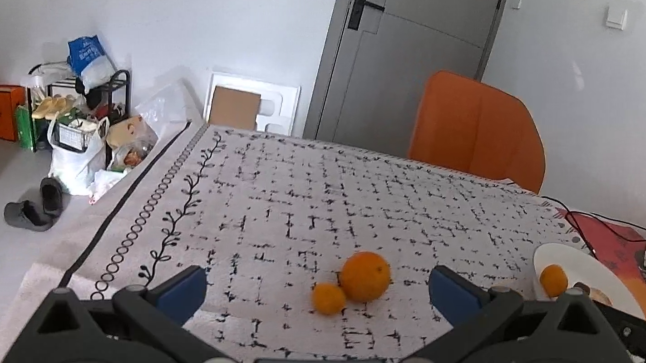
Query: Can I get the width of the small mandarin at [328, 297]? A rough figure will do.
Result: ~3 centimeters
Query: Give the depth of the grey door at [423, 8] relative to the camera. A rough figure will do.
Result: ~149 centimeters
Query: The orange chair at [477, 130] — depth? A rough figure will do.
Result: ~85 centimeters
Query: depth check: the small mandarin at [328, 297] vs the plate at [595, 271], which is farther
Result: the plate
